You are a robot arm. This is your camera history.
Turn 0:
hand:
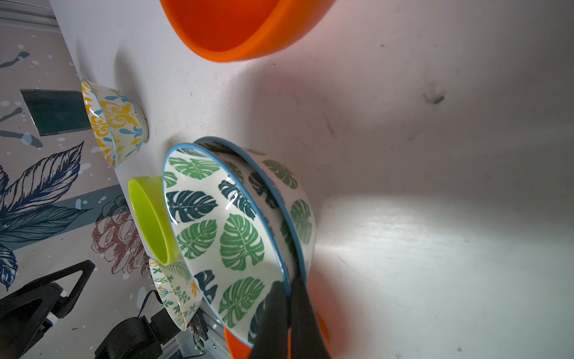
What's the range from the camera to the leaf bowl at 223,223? The depth is 17.1 centimeters.
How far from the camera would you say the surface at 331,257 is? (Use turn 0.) That's 15.5 centimeters.
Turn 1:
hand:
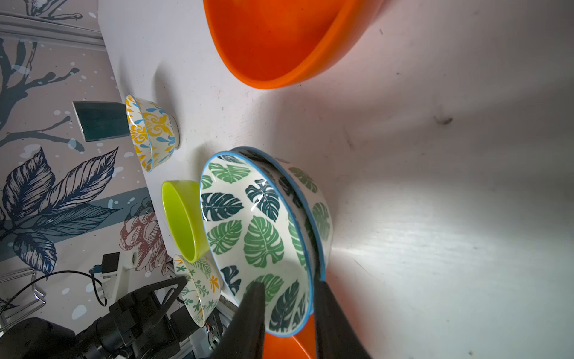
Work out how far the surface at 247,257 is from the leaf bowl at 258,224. About 3.0 centimeters.
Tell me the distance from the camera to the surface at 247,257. Somewhere near 18.3 centimeters.
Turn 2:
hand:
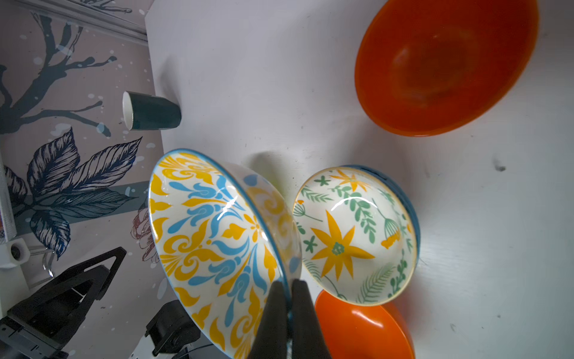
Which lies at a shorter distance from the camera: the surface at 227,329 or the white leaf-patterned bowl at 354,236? Pretty sure it's the surface at 227,329.
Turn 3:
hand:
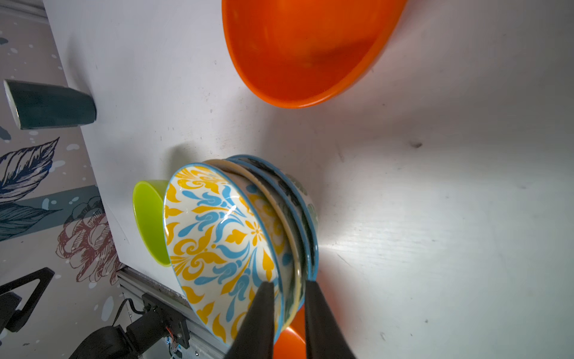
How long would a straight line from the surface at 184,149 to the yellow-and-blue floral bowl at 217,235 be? Just about 16.2 centimeters.
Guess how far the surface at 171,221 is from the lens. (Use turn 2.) Looks like 15.0 centimeters.
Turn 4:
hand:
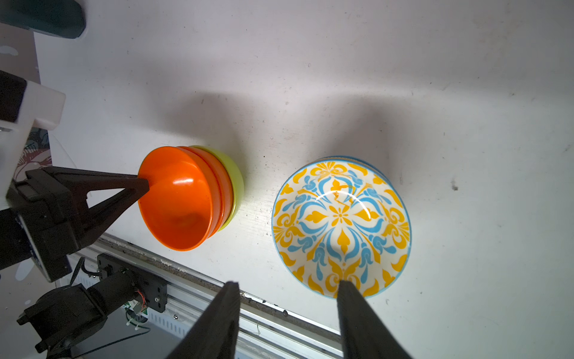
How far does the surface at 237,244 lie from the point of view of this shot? About 33.2 centimeters.
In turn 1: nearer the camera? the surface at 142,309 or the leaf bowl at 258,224 Going with the leaf bowl at 258,224.
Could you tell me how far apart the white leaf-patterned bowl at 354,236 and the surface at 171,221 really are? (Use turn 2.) That's roughly 18.1 centimeters.
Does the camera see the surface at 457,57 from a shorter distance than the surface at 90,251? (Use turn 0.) yes
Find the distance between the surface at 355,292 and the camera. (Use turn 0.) Roughly 14.8 centimeters from the viewpoint.
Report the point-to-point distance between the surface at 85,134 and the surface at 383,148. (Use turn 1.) Just about 59.2 centimeters.
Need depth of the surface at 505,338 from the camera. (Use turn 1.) The surface at 505,338 sits about 10.6 centimeters away.
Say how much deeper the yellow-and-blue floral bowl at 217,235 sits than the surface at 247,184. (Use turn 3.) Looks like 6.9 centimeters.
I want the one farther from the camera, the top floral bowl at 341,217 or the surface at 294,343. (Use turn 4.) It would be the surface at 294,343.
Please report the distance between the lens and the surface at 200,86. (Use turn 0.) It's 19.8 centimeters away.
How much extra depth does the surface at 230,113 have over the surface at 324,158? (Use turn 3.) Just about 5.1 centimeters.
